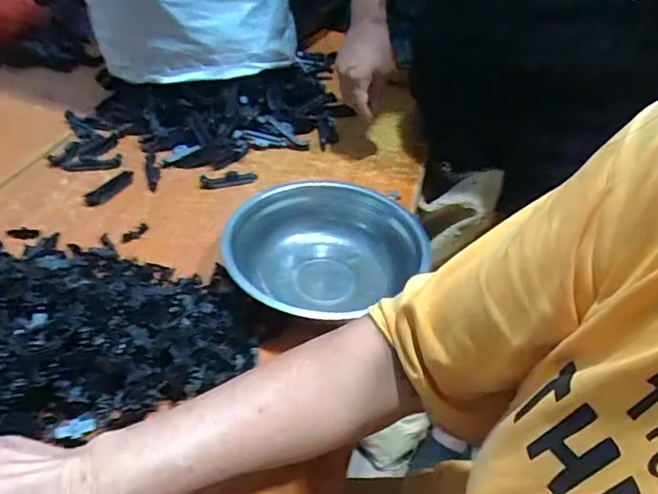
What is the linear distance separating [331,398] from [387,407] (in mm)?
40

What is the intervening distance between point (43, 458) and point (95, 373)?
10.7 centimetres

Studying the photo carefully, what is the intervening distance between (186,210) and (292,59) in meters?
0.333

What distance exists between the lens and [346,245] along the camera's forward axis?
1.953ft

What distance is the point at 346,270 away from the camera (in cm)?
56.9

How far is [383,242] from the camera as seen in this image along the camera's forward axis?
574mm

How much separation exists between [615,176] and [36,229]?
0.581 m

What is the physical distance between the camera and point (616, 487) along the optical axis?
0.721ft

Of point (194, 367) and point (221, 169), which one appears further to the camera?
point (221, 169)

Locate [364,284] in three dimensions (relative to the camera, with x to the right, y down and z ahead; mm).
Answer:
(38, 41, 554)

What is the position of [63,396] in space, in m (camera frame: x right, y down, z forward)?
(-0.207, 0.116, 0.399)

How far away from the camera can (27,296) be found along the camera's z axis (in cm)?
41.9

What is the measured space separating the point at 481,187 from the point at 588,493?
534mm

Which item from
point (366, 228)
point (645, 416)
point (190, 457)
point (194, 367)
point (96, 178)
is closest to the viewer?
point (645, 416)

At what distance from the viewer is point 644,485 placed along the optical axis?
8.15 inches

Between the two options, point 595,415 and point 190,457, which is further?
point 190,457

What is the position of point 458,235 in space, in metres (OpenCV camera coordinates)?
(0.190, -0.017, 0.752)

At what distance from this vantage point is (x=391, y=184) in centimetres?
72.6

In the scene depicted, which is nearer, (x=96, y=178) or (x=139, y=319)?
(x=139, y=319)

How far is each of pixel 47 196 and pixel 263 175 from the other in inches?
10.70

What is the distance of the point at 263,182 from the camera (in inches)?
27.64

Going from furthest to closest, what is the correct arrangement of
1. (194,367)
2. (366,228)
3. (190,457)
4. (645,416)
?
(366,228) → (194,367) → (190,457) → (645,416)

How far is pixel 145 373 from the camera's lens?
41.5 centimetres
